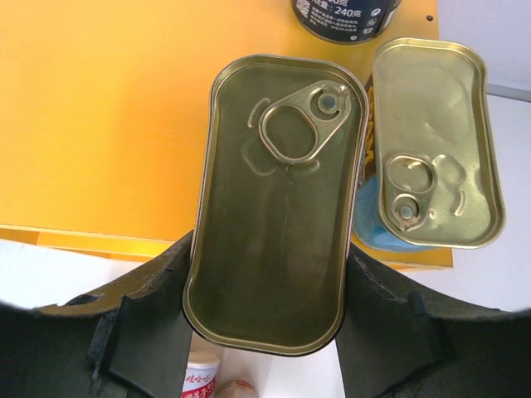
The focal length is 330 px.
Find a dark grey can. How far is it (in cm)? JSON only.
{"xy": [345, 15], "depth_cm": 19.2}
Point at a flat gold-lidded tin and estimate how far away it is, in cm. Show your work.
Pixel: (279, 191)
Endpoints: (258, 350), (294, 58)
Apparent size = sqrt((294 - 258)^2 + (350 - 58)^2) = 294 px
True size ≈ 10.2 cm
Distance from the camera = focal length * true size / apparent size = 330 * 10.2 / 294 = 11.4 cm
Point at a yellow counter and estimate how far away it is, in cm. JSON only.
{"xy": [99, 108], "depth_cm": 19.7}
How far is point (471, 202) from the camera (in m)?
0.14
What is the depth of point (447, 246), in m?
0.13
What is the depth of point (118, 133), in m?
0.19
